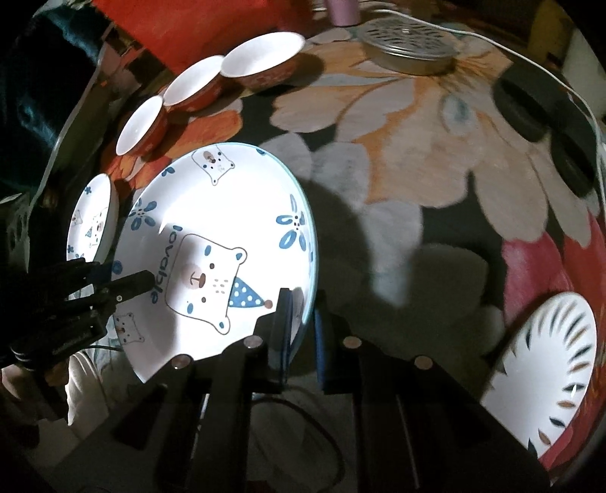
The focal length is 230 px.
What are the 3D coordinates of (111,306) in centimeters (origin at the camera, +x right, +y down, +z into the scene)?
(-13.6, 4.7, 12.4)

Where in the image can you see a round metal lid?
(409,42)

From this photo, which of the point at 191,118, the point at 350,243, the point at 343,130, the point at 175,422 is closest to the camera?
the point at 175,422

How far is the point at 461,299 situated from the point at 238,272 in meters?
0.175

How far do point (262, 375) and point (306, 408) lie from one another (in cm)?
13.8

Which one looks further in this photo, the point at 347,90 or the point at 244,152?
the point at 347,90

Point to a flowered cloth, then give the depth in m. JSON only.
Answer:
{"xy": [398, 152], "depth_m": 0.196}

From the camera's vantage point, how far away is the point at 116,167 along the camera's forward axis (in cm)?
32.7

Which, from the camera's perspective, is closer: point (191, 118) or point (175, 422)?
point (175, 422)

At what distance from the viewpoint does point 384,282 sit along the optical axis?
6.84 inches

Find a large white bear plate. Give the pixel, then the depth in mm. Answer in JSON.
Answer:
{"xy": [212, 243], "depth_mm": 166}

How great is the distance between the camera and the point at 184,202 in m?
0.178

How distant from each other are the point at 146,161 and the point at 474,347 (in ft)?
1.549

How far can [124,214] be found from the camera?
0.281 m

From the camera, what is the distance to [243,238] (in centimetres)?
15.6

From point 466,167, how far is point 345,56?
0.226 m

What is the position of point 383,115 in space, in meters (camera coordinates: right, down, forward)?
(0.090, -0.133, 0.210)

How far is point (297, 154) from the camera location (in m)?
0.223

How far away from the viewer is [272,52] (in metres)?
0.248

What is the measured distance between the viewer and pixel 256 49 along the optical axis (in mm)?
246

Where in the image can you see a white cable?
(583, 99)
